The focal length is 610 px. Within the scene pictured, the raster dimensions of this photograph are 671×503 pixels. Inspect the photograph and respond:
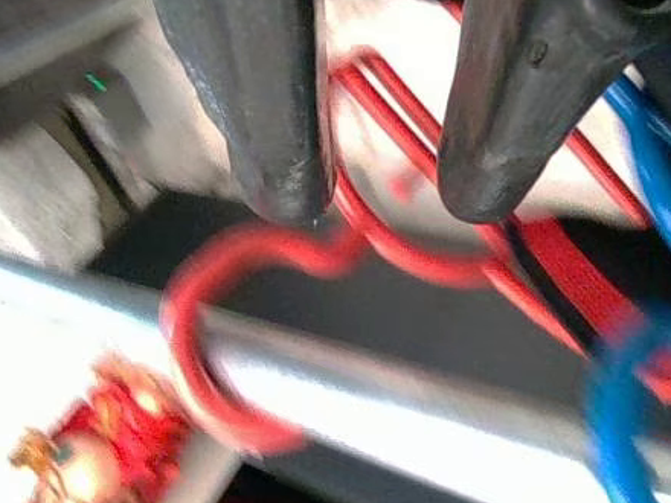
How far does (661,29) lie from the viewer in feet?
0.187

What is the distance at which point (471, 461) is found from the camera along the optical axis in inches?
4.30

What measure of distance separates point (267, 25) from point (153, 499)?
103.0 cm

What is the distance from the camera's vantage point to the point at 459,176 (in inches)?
3.79

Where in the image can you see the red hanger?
(392, 246)

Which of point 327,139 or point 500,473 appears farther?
point 500,473

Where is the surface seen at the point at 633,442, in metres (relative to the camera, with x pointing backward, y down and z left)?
(-0.073, 0.024, -0.037)

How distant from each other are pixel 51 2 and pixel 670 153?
1.045 meters

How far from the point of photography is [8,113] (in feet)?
3.243

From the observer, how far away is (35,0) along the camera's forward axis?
946 millimetres

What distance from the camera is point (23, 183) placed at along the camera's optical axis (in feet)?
3.643

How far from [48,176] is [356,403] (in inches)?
46.15

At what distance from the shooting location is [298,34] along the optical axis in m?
0.062

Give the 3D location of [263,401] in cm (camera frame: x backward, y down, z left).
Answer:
(-14.0, 3.4, 1.6)

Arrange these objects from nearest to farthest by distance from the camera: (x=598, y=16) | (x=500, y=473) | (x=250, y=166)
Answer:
(x=598, y=16) < (x=250, y=166) < (x=500, y=473)

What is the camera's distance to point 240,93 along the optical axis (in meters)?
0.067
